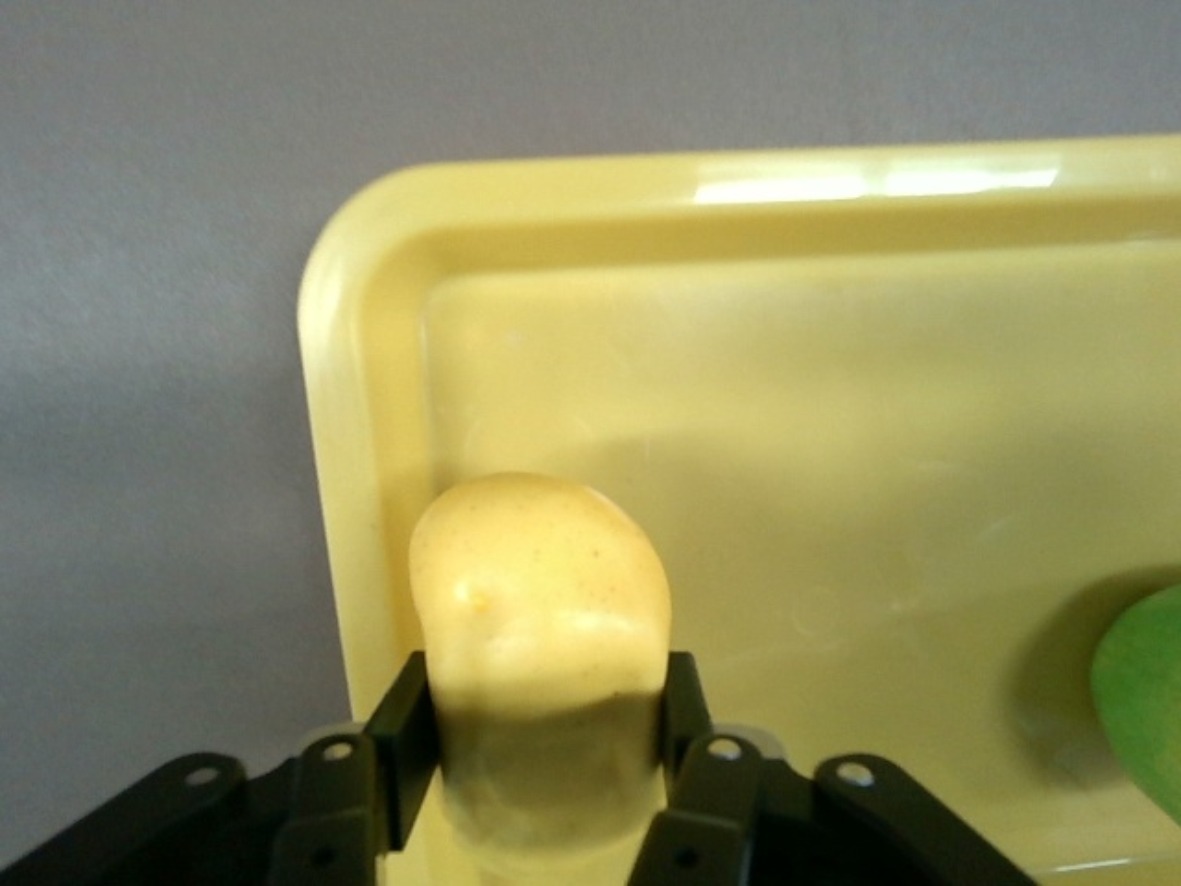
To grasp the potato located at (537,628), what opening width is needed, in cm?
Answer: 4.8 cm
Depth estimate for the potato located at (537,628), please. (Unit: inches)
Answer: 5.3 in
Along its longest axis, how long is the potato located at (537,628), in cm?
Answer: 7.7 cm
